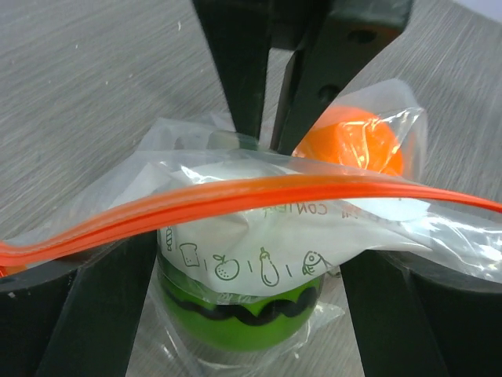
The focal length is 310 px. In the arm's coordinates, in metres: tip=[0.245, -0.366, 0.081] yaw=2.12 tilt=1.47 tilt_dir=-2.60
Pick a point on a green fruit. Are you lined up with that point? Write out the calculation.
Green fruit: at (243, 327)
Spot straight below the gripper: (236, 268)
Offset right in the picture ≈ 0.000 m
Offset up in the picture ≈ -0.047 m
Picture right, in the arm's axes = (cos(yaw), sin(yaw)) = (cos(2.12), sin(2.12)) = (-0.522, 0.853)
Picture up, in the arm's axes = (-sin(yaw), cos(yaw)) = (-0.853, -0.522)
Move = offset right × picture right + offset up × picture up = 0.000 × (-0.522, 0.853) + (-0.047) × (-0.853, -0.522) = (0.040, 0.025) m
Goal = tip + move = (0.245, -0.366) + (0.040, 0.025) = (0.285, -0.341) m
Length of the move = √(0.040² + 0.025²) = 0.047 m
Lined up (within 0.02 m)? 0.047 ≥ 0.02, so no
